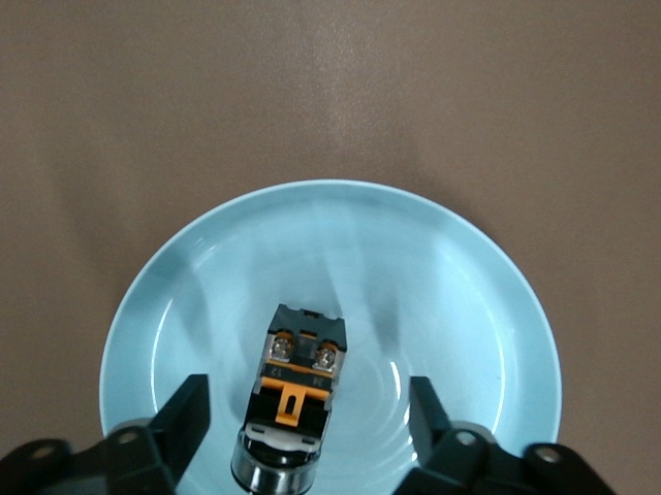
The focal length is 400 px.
> In the approach direction, what's the distance between the fingertips and the plate located at (x=434, y=269) (centimetres)? Tell me briefly.
0.6 centimetres or so.
> To get my fingers lined up with the plate located at (x=434, y=269), which way and how far do I move sideways (centimetres)? Tell me briefly.
That's 5.2 centimetres right.
> Hand frame: the plate located at (x=434, y=269)'s up/down offset from the tool axis (centimetres)? Tell me briefly.
You need 5.5 centimetres up.
